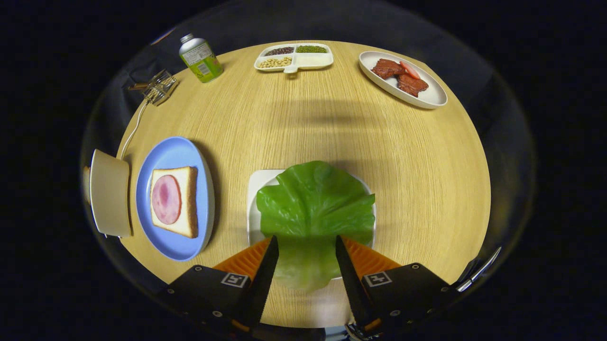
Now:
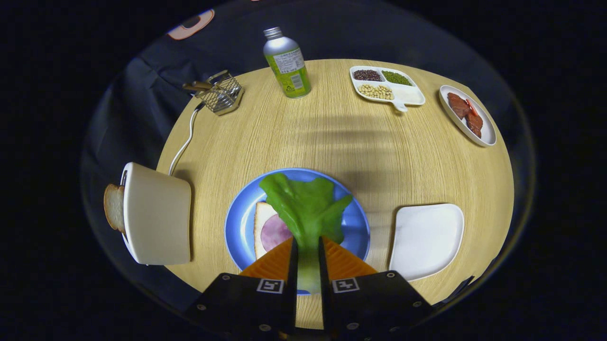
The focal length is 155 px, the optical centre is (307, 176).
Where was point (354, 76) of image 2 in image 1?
[265, 54]
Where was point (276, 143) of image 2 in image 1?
[179, 122]
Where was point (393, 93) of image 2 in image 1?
[294, 60]
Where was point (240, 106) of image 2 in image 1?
[171, 96]
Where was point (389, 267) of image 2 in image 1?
hidden
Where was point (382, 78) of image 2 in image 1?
[292, 51]
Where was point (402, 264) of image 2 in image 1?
hidden
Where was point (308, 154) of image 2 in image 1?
[194, 128]
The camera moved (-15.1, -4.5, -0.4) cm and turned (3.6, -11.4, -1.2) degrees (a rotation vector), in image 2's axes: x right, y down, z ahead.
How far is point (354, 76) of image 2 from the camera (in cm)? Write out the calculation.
Match in image 1: (265, 54)
Lens distortion: too large to triangulate
Depth by eye ≈ 27.9 cm
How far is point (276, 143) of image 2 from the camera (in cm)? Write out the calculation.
Match in image 1: (179, 122)
Lens distortion: too large to triangulate
Depth by eye ≈ 27.1 cm
